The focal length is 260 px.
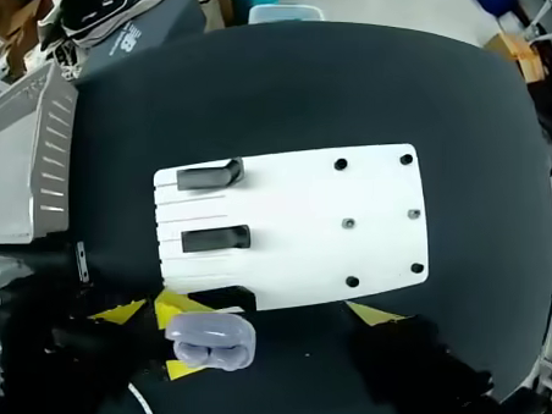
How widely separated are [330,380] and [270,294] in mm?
141

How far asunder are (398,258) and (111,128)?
1.252 ft

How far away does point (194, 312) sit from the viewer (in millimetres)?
142

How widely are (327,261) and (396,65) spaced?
0.271 m

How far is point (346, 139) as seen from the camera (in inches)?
10.74

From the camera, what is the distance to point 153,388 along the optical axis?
0.251m

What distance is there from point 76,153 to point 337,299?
0.381 meters

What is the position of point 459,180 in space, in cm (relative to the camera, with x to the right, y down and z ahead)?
(24.1, -3.5, 27.2)

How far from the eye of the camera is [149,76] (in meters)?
0.279

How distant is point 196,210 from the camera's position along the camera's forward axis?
0.851 feet

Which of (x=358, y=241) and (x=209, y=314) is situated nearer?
(x=209, y=314)

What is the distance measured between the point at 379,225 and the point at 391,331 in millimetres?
203

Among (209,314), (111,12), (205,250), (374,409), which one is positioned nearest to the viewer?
(209,314)

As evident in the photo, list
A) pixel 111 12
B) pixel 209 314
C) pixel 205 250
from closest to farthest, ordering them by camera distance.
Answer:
pixel 209 314 < pixel 205 250 < pixel 111 12

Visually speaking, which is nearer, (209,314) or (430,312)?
(209,314)

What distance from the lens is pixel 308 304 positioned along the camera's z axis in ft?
0.834

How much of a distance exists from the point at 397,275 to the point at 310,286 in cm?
10.0

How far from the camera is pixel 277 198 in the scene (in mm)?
261

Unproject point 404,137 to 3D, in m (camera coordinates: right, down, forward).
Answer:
(0.156, -0.083, 0.274)

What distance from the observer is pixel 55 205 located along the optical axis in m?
0.236

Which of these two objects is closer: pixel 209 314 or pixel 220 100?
pixel 209 314

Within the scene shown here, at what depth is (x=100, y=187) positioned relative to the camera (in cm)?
26.7

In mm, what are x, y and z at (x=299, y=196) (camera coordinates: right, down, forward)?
(24, -11, 261)
